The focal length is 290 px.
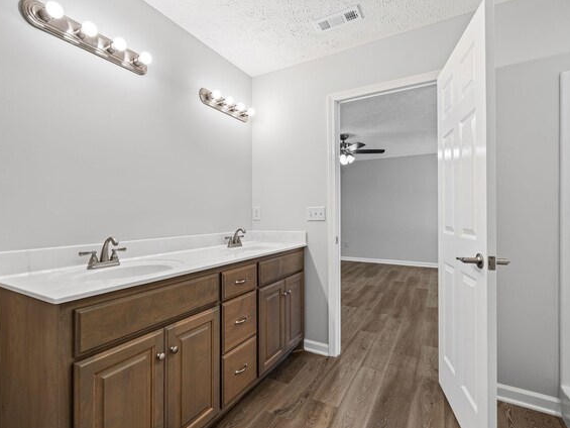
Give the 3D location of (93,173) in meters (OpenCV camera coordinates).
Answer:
(-0.99, -0.21, 1.46)

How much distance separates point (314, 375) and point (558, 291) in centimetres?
151

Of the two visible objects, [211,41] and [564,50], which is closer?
[564,50]

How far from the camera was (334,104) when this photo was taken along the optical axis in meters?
2.30

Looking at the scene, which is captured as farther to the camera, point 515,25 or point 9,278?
point 515,25

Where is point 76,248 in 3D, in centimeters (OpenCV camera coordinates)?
(-101, 17, 137)

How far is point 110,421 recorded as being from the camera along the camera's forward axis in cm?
97

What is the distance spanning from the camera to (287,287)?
2.10 meters

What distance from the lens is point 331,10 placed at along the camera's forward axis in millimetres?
1821

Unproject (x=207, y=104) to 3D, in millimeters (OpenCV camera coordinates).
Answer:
(-584, -818, 2147)

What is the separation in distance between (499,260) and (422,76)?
135cm

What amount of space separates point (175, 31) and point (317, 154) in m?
1.31

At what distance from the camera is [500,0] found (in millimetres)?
1747

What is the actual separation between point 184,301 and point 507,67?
2180 millimetres

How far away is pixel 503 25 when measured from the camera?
68.4 inches

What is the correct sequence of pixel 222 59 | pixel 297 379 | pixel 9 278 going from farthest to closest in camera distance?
pixel 222 59, pixel 297 379, pixel 9 278

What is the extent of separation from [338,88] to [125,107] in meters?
1.53

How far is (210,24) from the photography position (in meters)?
1.93

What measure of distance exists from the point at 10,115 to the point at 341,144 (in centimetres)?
383

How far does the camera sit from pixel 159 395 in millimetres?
1143

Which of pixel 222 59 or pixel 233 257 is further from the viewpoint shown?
pixel 222 59

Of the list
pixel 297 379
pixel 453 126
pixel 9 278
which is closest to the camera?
pixel 9 278

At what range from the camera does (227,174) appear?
2364mm
